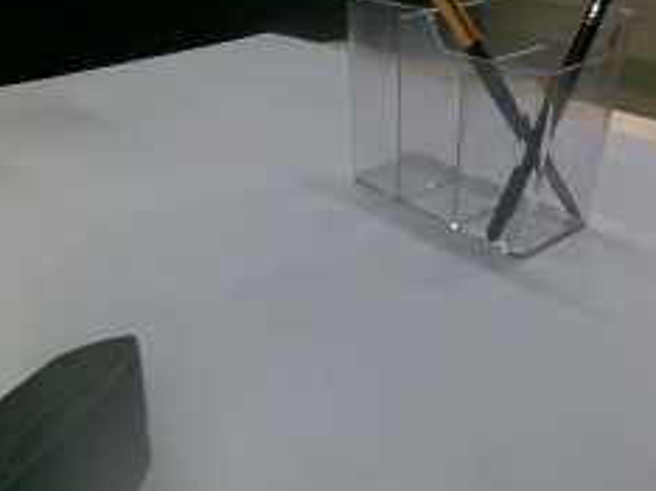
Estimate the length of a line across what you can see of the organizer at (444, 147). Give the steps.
True size ≈ 13.0 cm
Edge pixels: (352, 98), (604, 138)
Size in the image = √((604 - 352)² + (138 - 98)²) = 255 px
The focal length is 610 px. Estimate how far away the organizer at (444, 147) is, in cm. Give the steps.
Depth = focal length · true size / size in the image = 610 · 13.0 / 255 = 31.1 cm
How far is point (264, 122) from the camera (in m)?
0.445
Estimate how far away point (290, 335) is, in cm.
24.1
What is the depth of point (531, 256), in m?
0.286
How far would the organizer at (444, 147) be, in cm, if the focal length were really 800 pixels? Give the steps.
Depth = focal length · true size / size in the image = 800 · 13.0 / 255 = 40.8 cm
